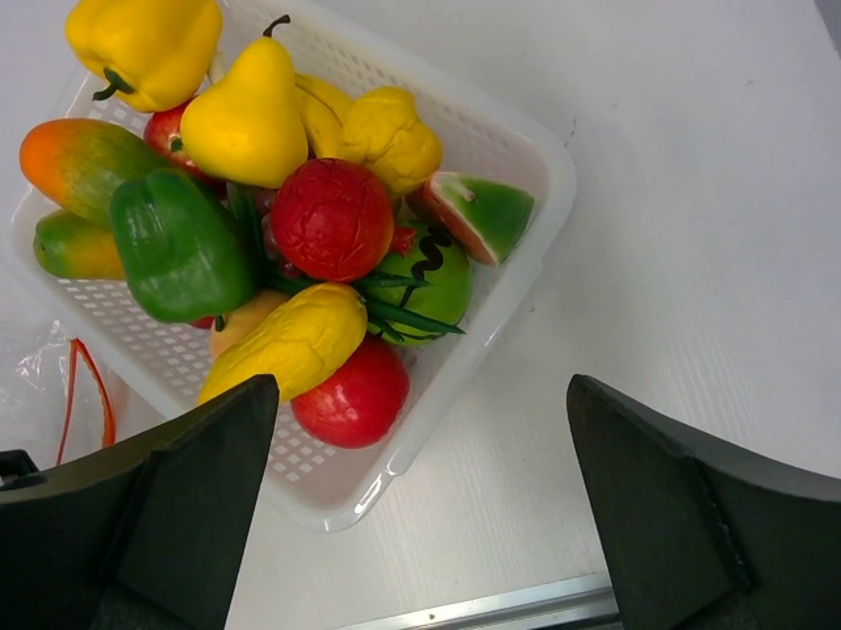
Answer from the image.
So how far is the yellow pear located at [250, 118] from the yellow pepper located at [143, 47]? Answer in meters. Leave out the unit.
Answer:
0.088
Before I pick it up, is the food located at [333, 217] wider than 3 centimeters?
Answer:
yes
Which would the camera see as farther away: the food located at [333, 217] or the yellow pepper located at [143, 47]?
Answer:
yellow pepper
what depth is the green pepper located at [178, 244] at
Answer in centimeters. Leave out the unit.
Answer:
28.7
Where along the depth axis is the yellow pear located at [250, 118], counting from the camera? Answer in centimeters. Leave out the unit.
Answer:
29.8
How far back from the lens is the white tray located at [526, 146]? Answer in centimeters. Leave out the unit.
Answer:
27.7
